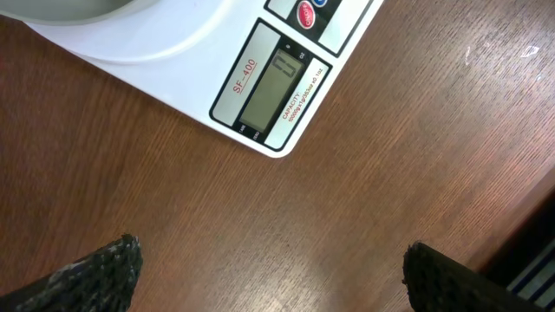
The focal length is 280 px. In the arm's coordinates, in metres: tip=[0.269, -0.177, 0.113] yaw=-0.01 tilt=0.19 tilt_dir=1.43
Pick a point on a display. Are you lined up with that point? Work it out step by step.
Display: pixel (284, 69)
Where the gripper would land: (272, 158)
Error right in the image ≈ 0.006 m
Error up in the image ≈ 0.064 m
Image right, in the arm's axes = (cos(yaw), sin(yaw)) = (cos(-0.01), sin(-0.01)) = (1.000, -0.010)
Image up, in the arm's axes = (-sin(yaw), cos(yaw)) = (0.010, 1.000)
Move = error right × image right + error up × image up = 0.006 × (1.000, -0.010) + 0.064 × (0.010, 1.000) = (0.007, 0.064) m
Target = tip + move = (0.269, -0.177) + (0.007, 0.064) = (0.276, -0.113) m
Length of the move = √(0.007² + 0.064²) = 0.064 m
Lined up (within 0.02 m)? 0.064 ≥ 0.02, so no
